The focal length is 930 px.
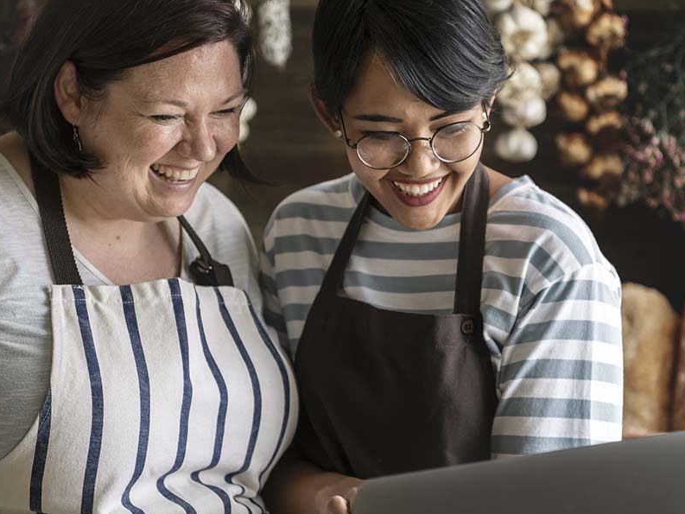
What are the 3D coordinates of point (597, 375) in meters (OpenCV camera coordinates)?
(0.32, 0.15, 1.19)

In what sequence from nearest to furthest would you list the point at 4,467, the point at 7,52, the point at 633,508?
the point at 633,508
the point at 4,467
the point at 7,52

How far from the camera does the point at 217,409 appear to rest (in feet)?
4.22

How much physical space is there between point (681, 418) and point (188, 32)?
1451 millimetres

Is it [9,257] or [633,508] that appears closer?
[633,508]

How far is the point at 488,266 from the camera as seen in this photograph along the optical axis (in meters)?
1.27

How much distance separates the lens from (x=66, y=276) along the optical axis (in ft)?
4.04

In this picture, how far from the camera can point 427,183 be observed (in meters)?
1.26

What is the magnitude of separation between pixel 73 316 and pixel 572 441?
0.66 metres

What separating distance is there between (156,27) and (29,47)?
192mm

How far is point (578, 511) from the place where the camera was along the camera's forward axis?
0.91 meters

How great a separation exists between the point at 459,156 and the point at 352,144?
14cm

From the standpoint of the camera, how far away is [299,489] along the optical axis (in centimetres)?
141

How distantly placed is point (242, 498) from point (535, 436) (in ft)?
1.44

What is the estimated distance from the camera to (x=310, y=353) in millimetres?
1408

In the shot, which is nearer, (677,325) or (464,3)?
(464,3)

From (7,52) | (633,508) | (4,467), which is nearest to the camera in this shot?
(633,508)

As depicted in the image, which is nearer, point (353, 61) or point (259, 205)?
point (353, 61)

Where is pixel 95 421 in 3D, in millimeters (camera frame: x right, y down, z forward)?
(-309, 207, 1169)

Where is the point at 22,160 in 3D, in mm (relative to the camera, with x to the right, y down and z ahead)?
(-445, -135, 1301)

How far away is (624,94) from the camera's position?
2195 millimetres

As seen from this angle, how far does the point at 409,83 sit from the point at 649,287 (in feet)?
4.73

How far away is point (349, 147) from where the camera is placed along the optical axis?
1.26 metres
